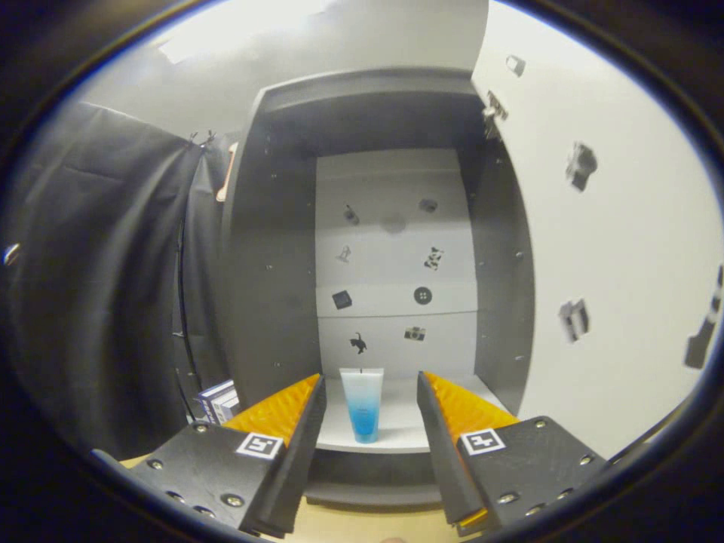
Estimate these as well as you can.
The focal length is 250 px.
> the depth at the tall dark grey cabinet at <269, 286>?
around 33.9 cm
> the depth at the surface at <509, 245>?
around 32.3 cm
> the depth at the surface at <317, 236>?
around 55.7 cm
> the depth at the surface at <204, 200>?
around 76.5 cm
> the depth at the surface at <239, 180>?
around 27.3 cm
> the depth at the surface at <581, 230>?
around 15.3 cm
